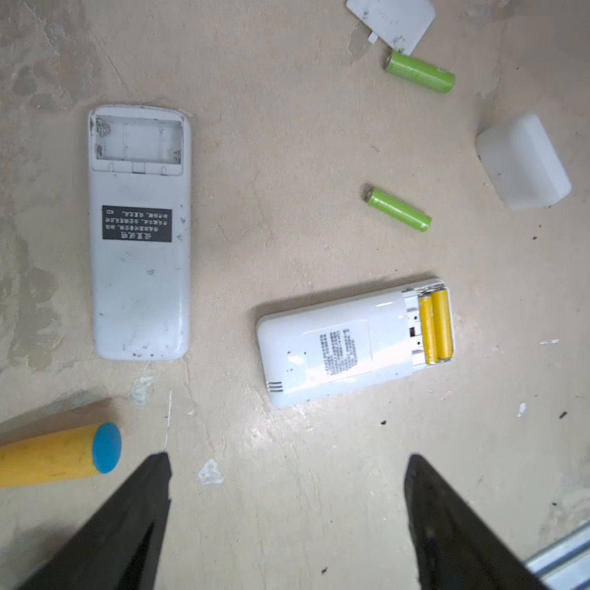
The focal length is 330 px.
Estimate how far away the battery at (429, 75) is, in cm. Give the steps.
Physical size ≈ 4.4 cm
Opposite edges: (387, 59), (453, 85)
Size in the image = √((453 - 387)² + (85 - 59)²) = 71 px
Distance from the camera = focal length · physical size / size in the image = 330 · 4.4 / 71 = 20.5 cm
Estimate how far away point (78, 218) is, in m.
0.196
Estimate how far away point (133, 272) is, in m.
0.184
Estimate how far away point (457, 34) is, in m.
0.209
